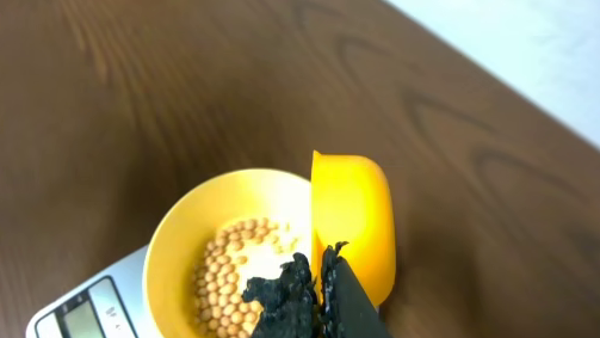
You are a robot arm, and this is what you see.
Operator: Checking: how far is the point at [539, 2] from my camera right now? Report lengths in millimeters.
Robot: 348 millimeters
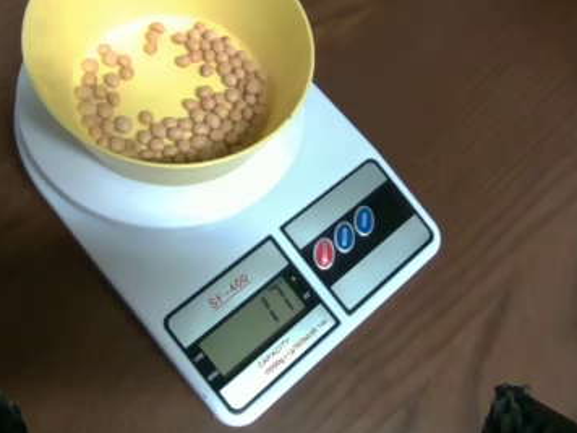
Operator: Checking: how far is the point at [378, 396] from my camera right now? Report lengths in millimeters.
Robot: 264 millimeters
